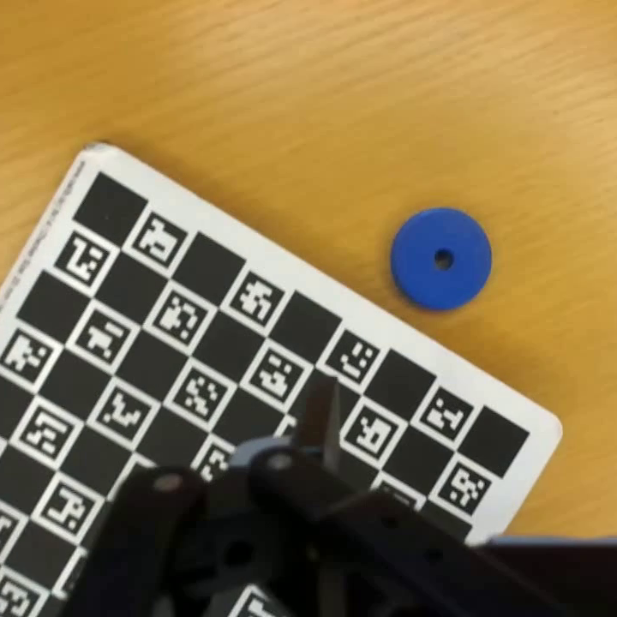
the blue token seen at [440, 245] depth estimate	231 mm
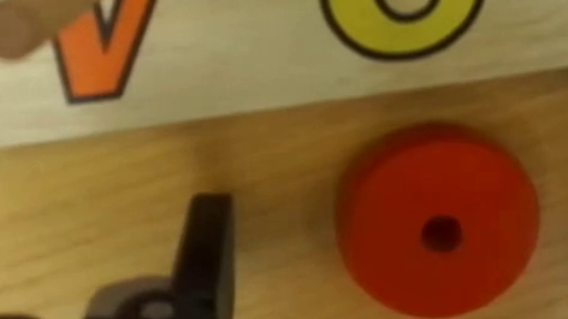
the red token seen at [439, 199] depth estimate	156 mm
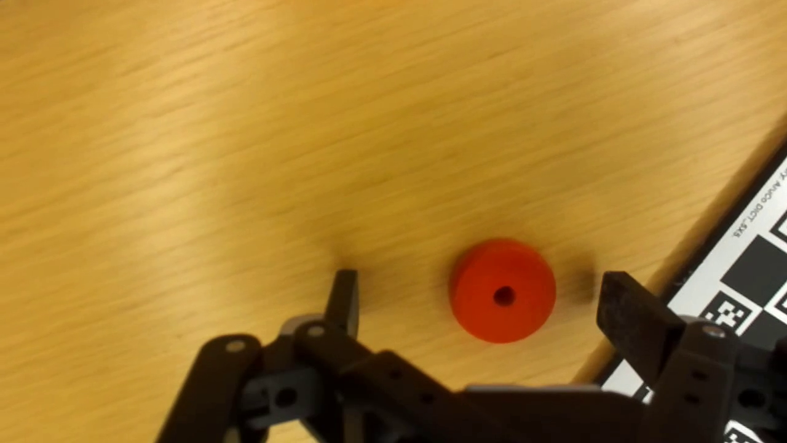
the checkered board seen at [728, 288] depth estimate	159 mm
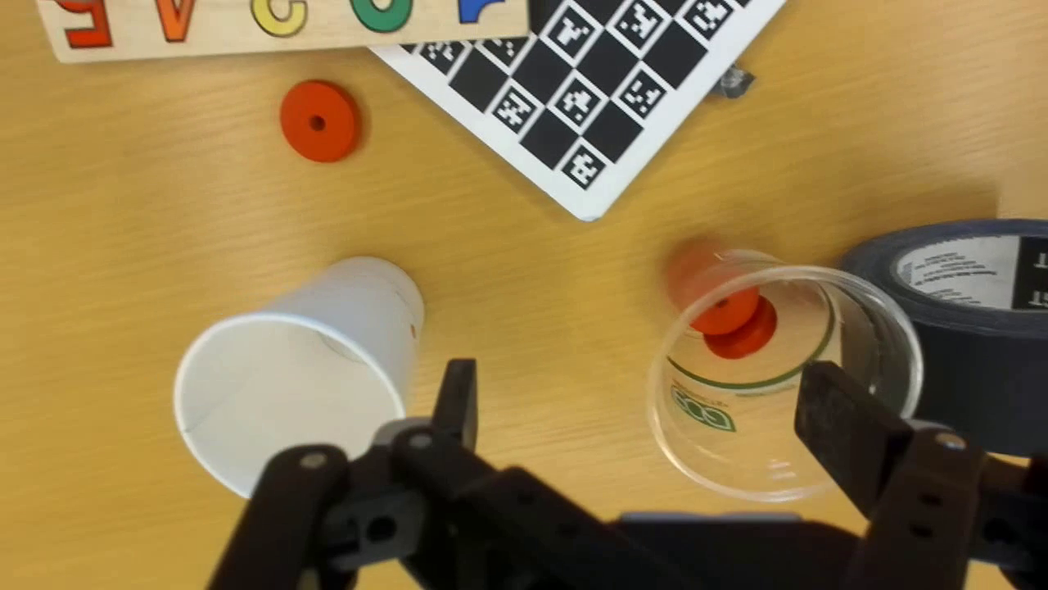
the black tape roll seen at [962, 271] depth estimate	281 mm
